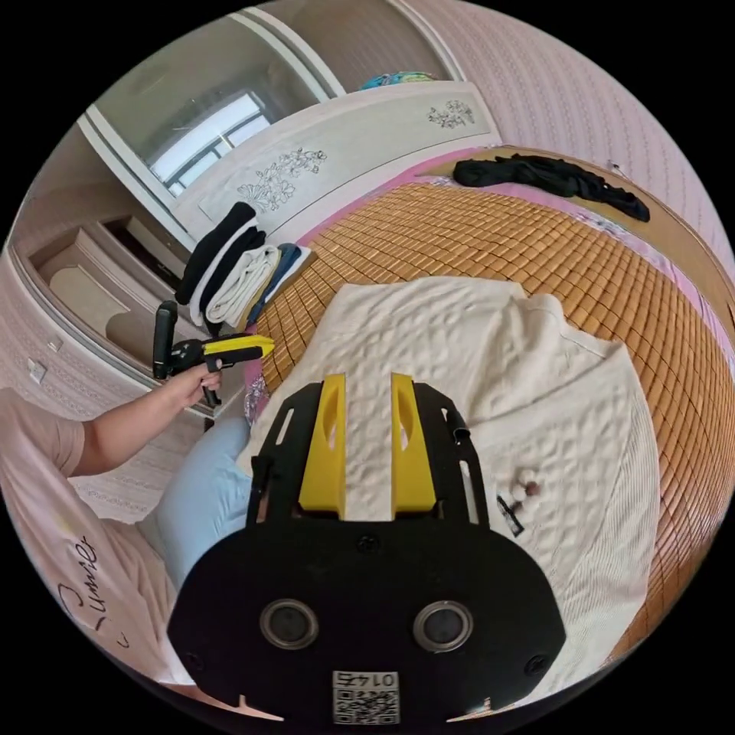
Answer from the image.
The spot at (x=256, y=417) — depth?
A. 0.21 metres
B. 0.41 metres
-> B. 0.41 metres
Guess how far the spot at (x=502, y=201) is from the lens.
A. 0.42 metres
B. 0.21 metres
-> A. 0.42 metres
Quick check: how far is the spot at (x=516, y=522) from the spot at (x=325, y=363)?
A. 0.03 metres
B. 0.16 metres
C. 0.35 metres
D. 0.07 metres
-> C. 0.35 metres
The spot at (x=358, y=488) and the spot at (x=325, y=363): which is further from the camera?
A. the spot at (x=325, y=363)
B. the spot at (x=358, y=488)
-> A. the spot at (x=325, y=363)
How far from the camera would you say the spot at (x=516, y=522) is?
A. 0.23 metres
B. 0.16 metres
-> B. 0.16 metres
